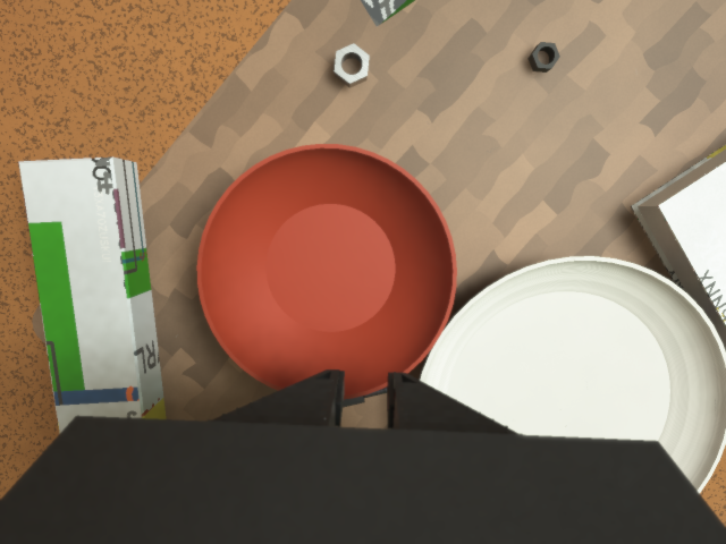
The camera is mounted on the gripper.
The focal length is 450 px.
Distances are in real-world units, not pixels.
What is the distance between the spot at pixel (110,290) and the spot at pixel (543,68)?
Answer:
18.8 cm
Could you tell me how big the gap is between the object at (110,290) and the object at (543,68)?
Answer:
16.3 cm
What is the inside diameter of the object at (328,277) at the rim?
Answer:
9.2 cm
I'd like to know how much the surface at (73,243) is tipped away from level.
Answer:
0 degrees
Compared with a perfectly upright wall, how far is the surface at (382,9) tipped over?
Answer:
65 degrees
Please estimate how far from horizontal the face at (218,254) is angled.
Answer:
55 degrees
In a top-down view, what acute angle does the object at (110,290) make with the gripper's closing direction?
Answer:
85 degrees
